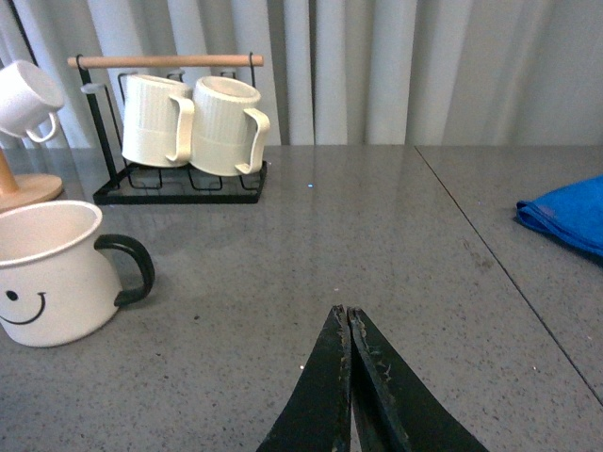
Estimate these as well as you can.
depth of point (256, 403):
25.1 centimetres
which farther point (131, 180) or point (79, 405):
point (131, 180)
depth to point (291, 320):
31.7 centimetres
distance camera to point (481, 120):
72.3 centimetres
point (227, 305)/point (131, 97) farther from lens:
point (131, 97)
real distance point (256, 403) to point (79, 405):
11.9 centimetres
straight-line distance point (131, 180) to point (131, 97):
17.0 centimetres
